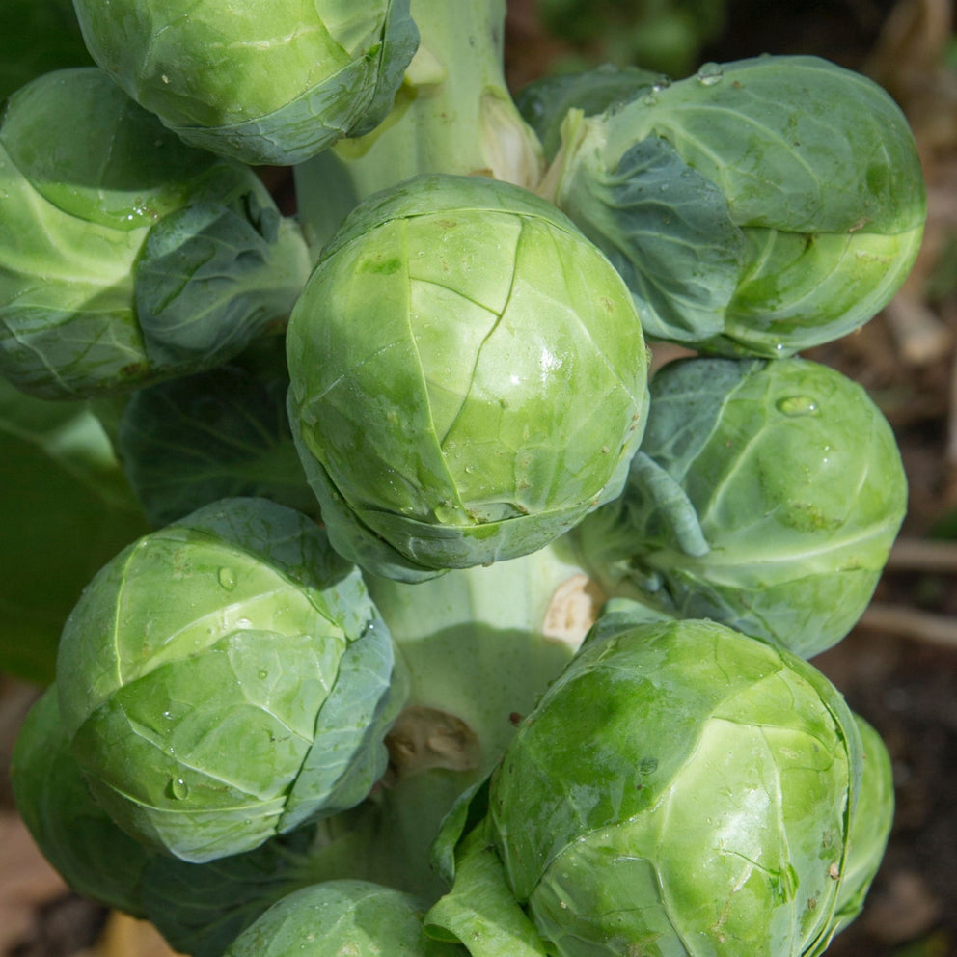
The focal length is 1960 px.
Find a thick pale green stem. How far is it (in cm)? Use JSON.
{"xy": [470, 681], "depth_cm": 21.2}
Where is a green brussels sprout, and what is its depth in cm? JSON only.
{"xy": [462, 376], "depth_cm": 17.3}
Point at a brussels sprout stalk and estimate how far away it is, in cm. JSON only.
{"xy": [448, 25], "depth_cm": 21.1}
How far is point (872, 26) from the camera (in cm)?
61.8
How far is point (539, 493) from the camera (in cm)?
17.7
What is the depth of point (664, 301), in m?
0.21
